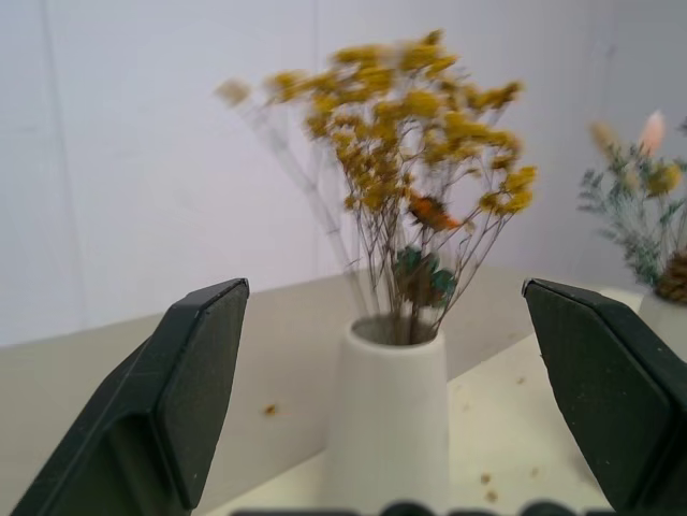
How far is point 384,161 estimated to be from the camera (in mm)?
220

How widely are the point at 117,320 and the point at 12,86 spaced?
0.296 metres

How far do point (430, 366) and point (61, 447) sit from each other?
0.631ft

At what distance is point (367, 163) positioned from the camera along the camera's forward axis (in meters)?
0.222

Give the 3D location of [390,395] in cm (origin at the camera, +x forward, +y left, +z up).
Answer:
(22.0, -2.4, -7.0)

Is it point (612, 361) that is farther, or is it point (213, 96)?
point (213, 96)

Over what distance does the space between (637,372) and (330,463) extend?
22.0cm

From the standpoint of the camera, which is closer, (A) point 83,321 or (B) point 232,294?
(B) point 232,294

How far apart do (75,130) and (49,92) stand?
0.045 meters

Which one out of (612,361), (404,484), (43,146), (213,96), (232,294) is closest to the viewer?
(612,361)

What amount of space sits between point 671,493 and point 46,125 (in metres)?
0.591

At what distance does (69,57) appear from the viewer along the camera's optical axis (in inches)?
18.59

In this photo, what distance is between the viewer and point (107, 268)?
0.543 meters

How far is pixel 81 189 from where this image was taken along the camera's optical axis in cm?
50.6

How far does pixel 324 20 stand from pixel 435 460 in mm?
692

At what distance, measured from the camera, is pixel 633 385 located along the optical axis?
67 mm

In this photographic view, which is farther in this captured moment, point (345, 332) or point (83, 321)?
point (83, 321)

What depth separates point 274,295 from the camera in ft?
2.396

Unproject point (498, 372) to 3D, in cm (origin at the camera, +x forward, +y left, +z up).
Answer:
(47.6, -17.4, -12.6)

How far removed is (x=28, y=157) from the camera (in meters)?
0.465

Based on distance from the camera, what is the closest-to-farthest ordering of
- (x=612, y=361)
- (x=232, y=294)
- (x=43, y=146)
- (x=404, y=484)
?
(x=612, y=361), (x=232, y=294), (x=404, y=484), (x=43, y=146)

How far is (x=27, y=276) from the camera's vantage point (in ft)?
1.591

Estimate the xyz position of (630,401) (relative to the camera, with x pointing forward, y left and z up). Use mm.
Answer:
(67, -46, -23)
